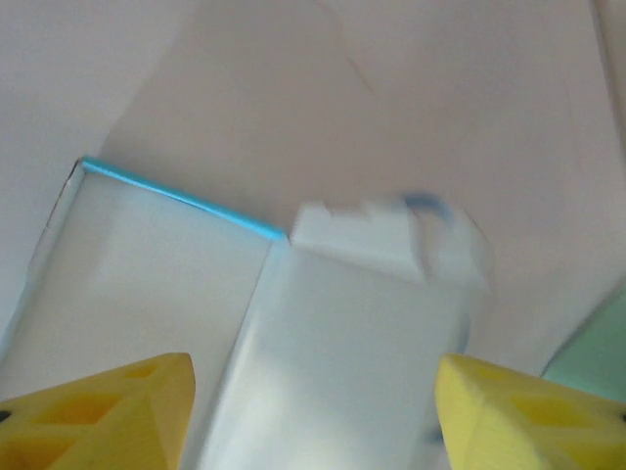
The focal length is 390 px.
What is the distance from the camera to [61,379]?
237mm

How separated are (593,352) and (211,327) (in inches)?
14.80

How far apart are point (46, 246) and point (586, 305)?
1.638 ft

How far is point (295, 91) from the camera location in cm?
28.1

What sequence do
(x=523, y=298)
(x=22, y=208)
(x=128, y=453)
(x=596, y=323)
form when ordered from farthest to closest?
(x=596, y=323) > (x=523, y=298) > (x=22, y=208) > (x=128, y=453)

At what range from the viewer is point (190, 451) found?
0.268 m

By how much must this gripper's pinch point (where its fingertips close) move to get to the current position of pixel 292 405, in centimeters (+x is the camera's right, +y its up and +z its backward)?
(-1.5, -9.7, -19.8)

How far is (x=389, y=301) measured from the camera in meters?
0.322

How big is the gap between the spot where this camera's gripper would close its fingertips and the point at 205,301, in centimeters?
18.8

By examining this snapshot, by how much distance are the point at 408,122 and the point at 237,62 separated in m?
0.144

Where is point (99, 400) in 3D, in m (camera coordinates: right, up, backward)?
(-0.040, -0.031, -0.072)

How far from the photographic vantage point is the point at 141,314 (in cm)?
25.2

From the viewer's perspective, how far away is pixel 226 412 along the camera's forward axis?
0.276 meters

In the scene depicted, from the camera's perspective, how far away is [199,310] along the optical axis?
265mm

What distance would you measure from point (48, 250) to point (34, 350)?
0.061m

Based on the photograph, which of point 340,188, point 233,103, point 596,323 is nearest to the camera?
point 233,103

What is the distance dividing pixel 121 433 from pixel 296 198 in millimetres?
233

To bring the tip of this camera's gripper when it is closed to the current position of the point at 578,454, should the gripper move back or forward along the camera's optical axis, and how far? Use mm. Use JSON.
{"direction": "back", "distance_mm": 35}

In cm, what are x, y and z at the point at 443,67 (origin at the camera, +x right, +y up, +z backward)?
(11.3, 14.4, -32.7)

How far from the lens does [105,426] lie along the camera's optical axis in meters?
0.060

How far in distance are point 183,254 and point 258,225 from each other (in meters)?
0.055

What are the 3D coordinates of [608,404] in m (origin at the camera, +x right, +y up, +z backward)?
(0.053, -0.030, -0.068)

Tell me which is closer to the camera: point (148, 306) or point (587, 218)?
point (148, 306)

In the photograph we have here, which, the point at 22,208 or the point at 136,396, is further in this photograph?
the point at 22,208

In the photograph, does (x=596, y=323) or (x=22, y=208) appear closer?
(x=22, y=208)

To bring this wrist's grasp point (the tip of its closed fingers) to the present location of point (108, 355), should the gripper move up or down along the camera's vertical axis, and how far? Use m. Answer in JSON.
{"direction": "down", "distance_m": 0.044}

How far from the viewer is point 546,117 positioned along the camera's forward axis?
37.5 cm
